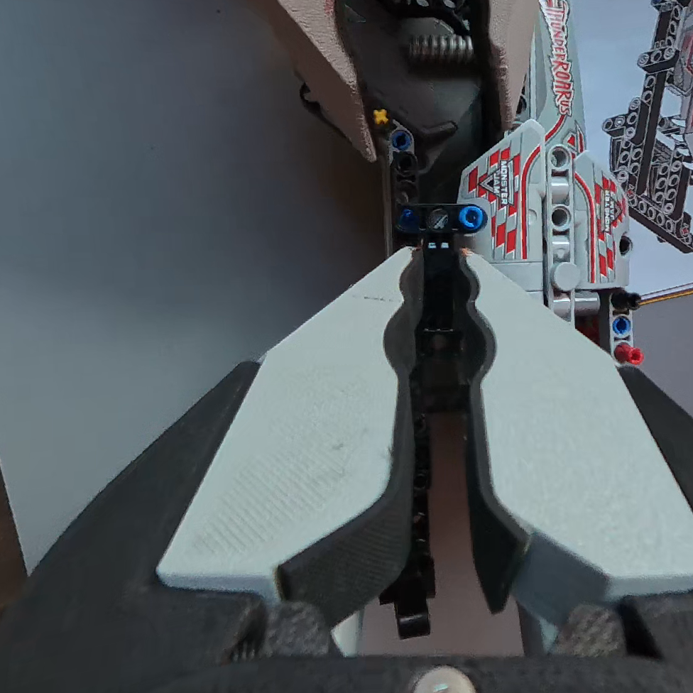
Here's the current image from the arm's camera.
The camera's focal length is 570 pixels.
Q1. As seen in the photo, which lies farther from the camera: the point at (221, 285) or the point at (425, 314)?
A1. The point at (221, 285), it's more distant.

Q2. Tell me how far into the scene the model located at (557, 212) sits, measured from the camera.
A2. 146 mm from the camera.

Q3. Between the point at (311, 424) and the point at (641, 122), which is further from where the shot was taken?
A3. The more distant is the point at (641, 122).

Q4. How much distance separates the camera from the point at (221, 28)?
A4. Close to 212 mm.

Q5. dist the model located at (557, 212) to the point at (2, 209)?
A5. About 209 mm apart.

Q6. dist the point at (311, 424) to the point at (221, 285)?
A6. Just about 155 mm.

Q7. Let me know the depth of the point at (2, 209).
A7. Roughly 241 mm.

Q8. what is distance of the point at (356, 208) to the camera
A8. It's 216 mm away.

